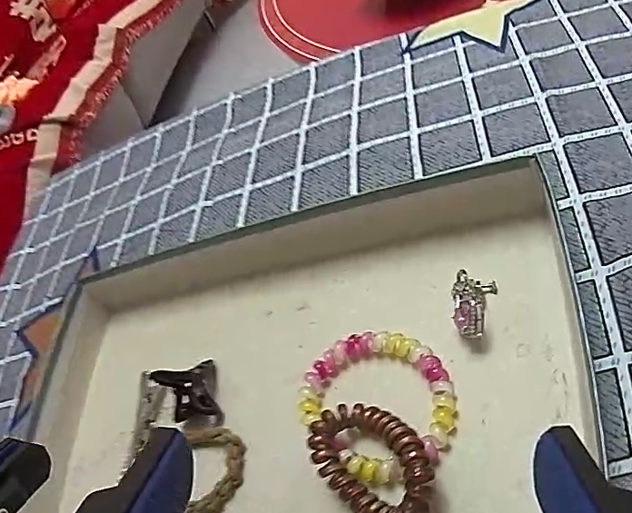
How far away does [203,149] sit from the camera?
1.446ft

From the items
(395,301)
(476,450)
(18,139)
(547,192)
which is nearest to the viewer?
(476,450)

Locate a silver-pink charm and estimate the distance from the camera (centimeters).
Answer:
(474, 304), 22.5 centimeters

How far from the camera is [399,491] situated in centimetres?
19.9

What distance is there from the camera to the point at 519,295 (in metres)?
0.230

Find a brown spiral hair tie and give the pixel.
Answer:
(381, 481)

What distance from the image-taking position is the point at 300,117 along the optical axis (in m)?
0.401

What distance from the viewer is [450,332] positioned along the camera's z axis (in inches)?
9.21

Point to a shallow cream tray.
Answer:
(577, 381)

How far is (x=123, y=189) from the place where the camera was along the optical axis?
47.2 centimetres

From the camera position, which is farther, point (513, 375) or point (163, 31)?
point (163, 31)

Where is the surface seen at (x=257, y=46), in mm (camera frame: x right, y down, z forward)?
(-216, -746, 1889)

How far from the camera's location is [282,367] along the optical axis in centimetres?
26.5

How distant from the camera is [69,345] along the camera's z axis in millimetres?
327

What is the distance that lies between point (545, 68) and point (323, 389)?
0.235 m

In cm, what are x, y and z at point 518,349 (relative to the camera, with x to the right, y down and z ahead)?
(8.2, 3.7, 21.4)

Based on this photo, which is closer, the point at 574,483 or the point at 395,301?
the point at 574,483

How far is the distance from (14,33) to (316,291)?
2054 millimetres

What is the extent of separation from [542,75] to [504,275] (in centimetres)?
15.0

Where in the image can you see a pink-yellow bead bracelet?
[377,390]

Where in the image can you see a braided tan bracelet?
(218, 477)
